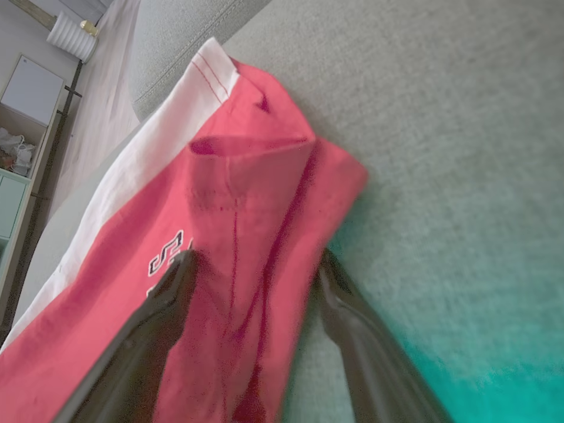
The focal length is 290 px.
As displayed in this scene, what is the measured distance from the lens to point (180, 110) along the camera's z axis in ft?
0.534

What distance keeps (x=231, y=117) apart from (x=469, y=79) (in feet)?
0.289

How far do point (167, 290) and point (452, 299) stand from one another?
7.5 centimetres

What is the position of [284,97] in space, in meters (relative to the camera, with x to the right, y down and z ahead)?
(0.000, -0.045, 0.119)

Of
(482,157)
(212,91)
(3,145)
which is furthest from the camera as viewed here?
(3,145)

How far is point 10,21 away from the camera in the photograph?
92.83 inches

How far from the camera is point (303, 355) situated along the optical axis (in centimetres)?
8.6

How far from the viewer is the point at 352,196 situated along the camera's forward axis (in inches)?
3.48

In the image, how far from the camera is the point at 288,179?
0.317 feet

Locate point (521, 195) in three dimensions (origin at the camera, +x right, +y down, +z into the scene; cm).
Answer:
(5.2, -0.3, 6.7)

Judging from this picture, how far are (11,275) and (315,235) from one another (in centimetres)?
225.7

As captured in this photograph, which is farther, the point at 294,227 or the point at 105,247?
the point at 105,247

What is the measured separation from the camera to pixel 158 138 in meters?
0.162

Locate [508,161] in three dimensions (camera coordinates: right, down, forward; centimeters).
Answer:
(5.1, -1.1, 7.1)

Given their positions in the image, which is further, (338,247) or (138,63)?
(138,63)

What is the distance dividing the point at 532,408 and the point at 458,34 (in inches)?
3.75

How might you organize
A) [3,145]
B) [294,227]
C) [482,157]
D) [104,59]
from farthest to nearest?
[104,59] > [3,145] > [294,227] > [482,157]

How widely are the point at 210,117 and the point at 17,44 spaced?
11.435 feet

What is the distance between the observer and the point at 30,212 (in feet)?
5.826

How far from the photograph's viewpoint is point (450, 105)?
84 mm

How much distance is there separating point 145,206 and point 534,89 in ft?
0.534

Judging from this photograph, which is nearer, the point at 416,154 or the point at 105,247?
the point at 416,154

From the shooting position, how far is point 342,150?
9.5cm
